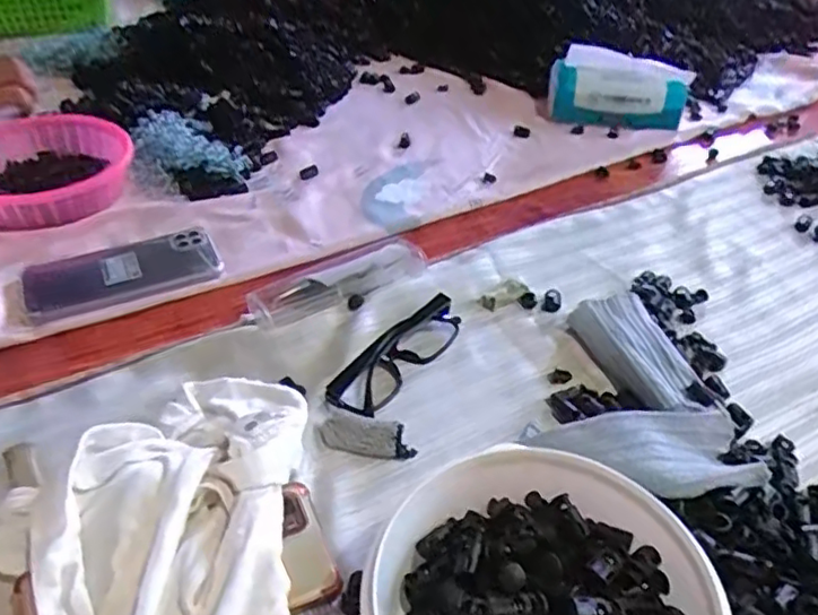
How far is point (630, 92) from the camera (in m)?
0.853
